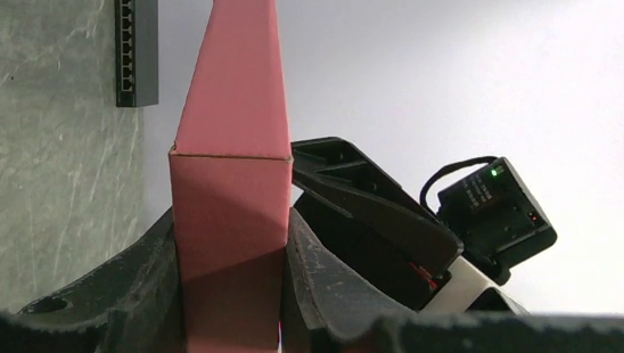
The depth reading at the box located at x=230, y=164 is 9.9 cm.
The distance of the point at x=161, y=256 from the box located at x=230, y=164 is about 2.4 cm.
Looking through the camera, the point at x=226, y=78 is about 12.1 cm away.
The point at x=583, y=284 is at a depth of 85.0 cm.
